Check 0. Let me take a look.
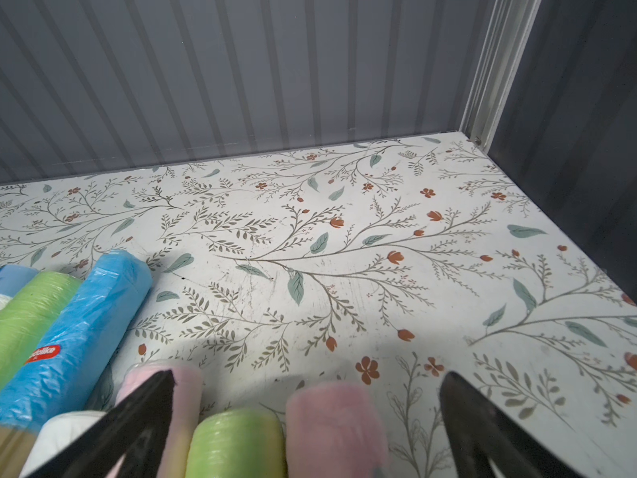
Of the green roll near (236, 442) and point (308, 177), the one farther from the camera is point (308, 177).
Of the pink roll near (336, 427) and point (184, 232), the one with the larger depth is point (184, 232).
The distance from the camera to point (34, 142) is 43 cm.
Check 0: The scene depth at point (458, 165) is 37 cm.
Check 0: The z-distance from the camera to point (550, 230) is 27 cm.
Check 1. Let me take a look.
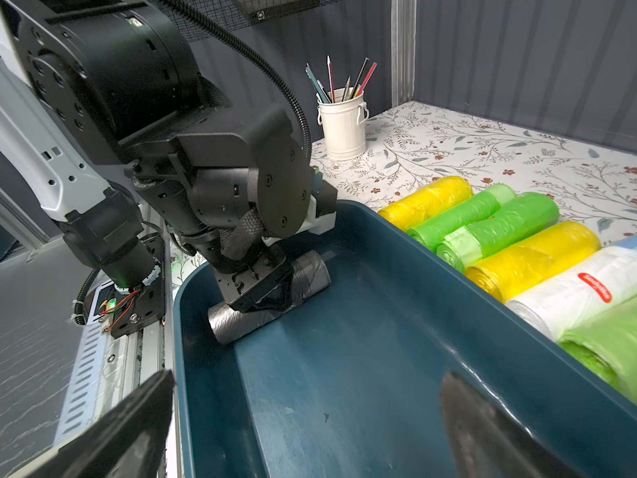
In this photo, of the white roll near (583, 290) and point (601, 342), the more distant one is the white roll near (583, 290).
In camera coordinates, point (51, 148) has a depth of 28 cm.
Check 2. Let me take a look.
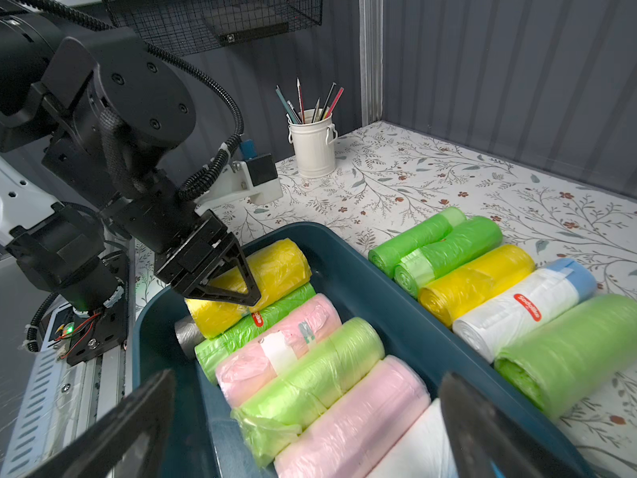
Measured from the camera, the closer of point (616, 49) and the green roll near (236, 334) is the green roll near (236, 334).
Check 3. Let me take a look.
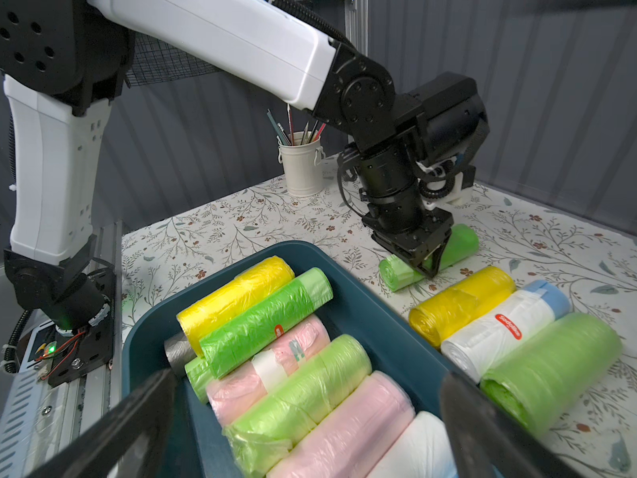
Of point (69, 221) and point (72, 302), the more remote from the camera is point (72, 302).
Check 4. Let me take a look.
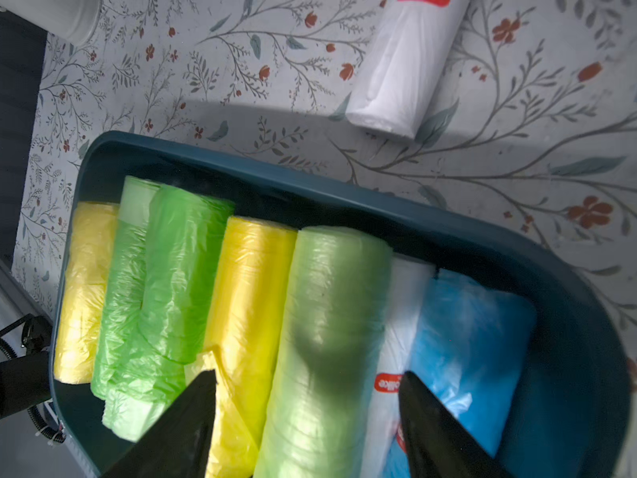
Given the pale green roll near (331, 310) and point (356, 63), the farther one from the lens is point (356, 63).
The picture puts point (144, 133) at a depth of 30 cm.
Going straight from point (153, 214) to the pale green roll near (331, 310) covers 13 cm.
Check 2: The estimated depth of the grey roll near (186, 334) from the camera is 30 cm.
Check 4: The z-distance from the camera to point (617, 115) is 14 cm.
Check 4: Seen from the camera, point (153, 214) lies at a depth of 16 cm.
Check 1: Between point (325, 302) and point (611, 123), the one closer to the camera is point (325, 302).
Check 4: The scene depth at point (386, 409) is 15 cm.
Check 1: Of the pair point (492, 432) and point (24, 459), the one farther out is point (24, 459).
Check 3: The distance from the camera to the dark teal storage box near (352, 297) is 32 cm.
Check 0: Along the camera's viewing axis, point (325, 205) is 33 cm out.
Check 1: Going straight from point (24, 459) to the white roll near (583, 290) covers 56 cm.
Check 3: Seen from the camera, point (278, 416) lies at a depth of 23 cm.
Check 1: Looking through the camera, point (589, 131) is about 49 cm away.
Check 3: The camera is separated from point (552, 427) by 25 cm.
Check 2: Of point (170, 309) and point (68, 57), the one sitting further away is point (170, 309).
